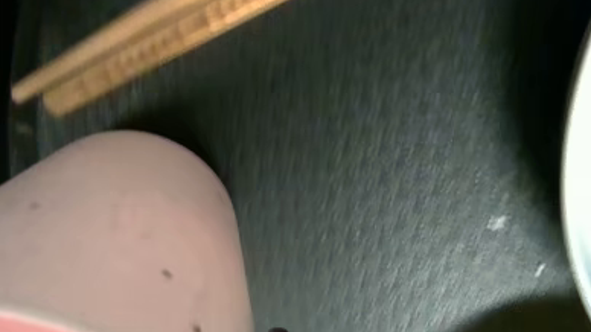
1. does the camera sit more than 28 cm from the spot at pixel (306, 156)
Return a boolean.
false
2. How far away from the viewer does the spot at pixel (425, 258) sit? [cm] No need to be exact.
That's 15 cm.
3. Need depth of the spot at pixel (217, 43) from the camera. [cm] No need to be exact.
13 cm from the camera.
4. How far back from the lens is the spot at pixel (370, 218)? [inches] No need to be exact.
6 in, roughly.
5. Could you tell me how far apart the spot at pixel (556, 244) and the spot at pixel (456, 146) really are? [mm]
~41 mm
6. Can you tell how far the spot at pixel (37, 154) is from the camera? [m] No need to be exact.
Approximately 0.14 m.
